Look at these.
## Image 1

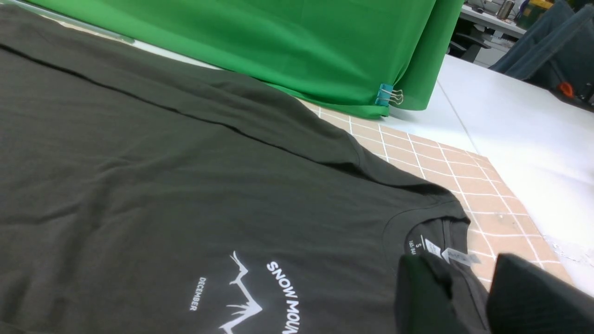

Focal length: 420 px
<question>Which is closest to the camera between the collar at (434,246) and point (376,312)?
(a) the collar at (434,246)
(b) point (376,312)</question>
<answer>b</answer>
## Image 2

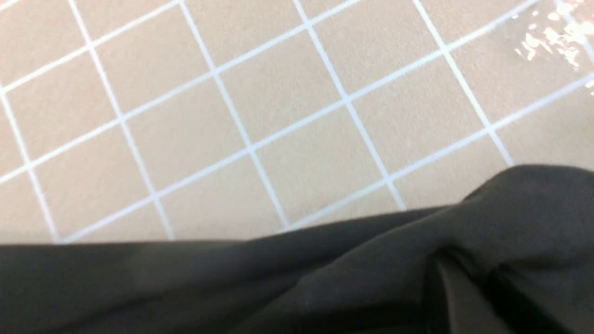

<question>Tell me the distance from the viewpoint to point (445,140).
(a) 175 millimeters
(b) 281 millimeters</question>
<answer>a</answer>
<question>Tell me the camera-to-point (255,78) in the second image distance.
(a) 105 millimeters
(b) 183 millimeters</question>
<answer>b</answer>
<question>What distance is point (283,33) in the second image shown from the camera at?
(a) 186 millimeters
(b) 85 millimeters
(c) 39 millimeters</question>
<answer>a</answer>
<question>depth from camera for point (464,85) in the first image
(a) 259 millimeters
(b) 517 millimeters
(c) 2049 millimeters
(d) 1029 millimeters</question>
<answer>d</answer>
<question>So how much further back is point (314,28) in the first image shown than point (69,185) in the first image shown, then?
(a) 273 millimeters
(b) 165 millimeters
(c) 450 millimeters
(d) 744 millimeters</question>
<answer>a</answer>
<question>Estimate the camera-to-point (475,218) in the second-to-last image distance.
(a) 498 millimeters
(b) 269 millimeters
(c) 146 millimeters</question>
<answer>a</answer>
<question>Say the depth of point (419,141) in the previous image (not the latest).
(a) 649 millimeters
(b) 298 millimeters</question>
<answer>a</answer>
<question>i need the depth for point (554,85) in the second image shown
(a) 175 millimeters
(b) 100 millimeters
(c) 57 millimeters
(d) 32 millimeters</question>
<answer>a</answer>
